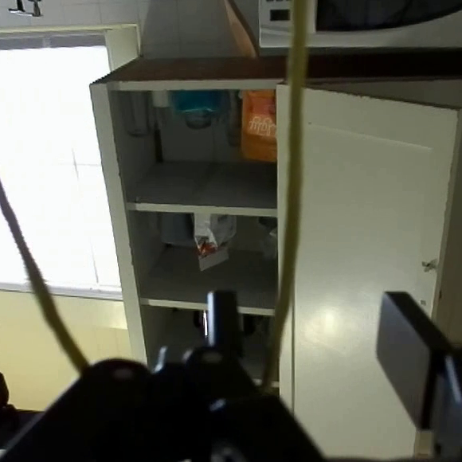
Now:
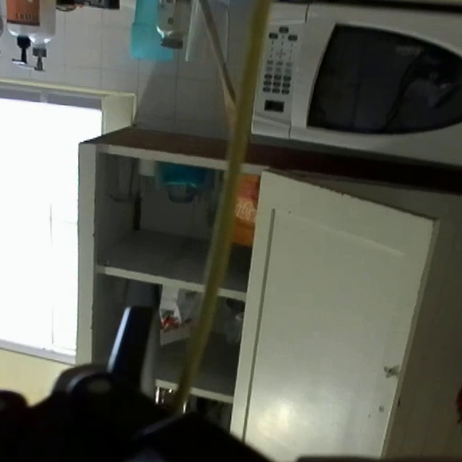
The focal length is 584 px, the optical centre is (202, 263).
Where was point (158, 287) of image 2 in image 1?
[190, 215]
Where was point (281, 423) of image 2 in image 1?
[327, 328]
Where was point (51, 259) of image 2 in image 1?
[82, 203]
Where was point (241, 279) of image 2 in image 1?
[269, 196]
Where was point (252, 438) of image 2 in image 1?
[301, 347]
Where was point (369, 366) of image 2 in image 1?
[406, 263]
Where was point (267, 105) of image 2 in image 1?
[272, 15]
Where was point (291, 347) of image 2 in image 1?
[327, 257]
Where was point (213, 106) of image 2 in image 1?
[218, 22]
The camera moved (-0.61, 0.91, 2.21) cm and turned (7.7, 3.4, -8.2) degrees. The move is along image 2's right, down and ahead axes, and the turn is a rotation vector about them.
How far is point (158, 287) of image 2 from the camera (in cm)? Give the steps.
Match in image 1: (190, 215)
Lens distortion: small
Without the rotation = (190, 215) rotated by (-7.7, -3.4, 8.2) degrees = (157, 290)
Disparity in y = 290 - 287 = 3 px, too small to triangulate
Depth by eye: about 155.3 cm
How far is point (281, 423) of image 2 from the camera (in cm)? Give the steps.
Match in image 1: (327, 328)
Lens distortion: small
Without the rotation = (327, 328) rotated by (-7.7, -3.4, 8.2) degrees = (278, 423)
Disparity in x = 278 - 281 = -3 px, too small to triangulate
Depth by eye: about 135.8 cm
